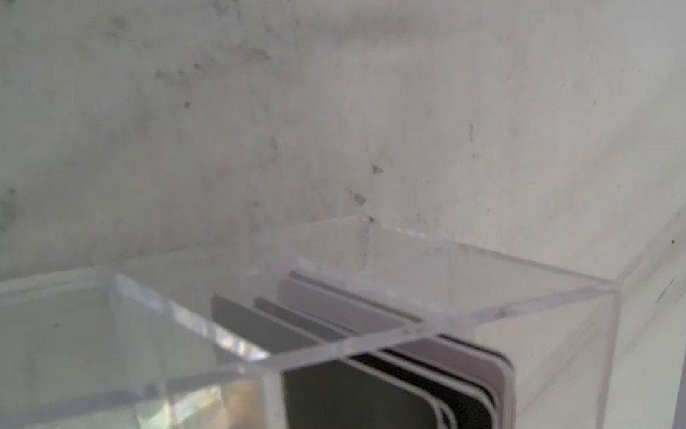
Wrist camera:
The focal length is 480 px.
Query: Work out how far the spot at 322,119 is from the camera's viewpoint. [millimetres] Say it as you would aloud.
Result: One hundred twenty-three millimetres.
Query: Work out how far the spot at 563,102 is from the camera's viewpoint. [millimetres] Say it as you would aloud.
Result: One hundred fifty-eight millimetres.
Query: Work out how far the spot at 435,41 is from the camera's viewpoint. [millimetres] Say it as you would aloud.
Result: One hundred thirty-two millimetres.
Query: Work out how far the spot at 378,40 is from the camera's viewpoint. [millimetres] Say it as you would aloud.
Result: One hundred twenty-six millimetres.
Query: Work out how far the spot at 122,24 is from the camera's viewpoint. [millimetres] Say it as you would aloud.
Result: One hundred three millimetres.
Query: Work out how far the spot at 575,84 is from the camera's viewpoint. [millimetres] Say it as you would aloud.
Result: One hundred fifty-nine millimetres.
